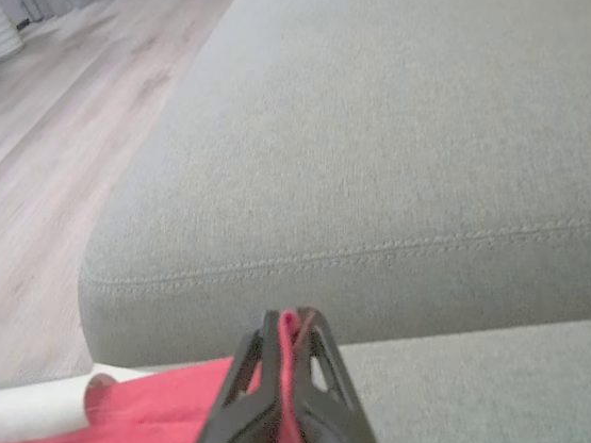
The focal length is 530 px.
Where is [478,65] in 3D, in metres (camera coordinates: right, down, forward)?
(0.151, -0.128, 0.455)

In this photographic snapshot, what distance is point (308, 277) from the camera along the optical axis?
0.369m

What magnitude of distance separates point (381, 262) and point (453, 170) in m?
0.080

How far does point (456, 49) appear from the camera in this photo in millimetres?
487

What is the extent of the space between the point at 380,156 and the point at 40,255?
987 mm

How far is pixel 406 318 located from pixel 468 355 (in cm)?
11.1

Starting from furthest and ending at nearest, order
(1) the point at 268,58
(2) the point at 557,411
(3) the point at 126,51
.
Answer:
(3) the point at 126,51 > (1) the point at 268,58 > (2) the point at 557,411

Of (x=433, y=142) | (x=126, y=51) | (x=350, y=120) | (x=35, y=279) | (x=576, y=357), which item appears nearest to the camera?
(x=576, y=357)

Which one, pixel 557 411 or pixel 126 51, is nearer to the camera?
pixel 557 411

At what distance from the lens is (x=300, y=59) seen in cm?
56.8

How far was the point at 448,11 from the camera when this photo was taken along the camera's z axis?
56.7 cm

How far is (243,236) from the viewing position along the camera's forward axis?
392 millimetres

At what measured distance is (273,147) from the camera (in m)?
0.449

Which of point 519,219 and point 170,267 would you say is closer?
point 519,219

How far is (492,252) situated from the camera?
0.337 metres

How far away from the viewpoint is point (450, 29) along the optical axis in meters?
0.525

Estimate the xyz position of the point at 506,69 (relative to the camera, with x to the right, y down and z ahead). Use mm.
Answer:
(169, -121, 440)

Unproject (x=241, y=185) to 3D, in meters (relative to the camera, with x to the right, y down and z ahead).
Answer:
(-0.044, -0.028, 0.424)

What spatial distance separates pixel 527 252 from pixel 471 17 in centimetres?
30.0

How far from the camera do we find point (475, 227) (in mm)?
342

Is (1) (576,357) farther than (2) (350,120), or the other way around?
(2) (350,120)

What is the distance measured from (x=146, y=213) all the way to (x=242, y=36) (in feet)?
1.189

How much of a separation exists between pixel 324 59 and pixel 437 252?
28.1cm
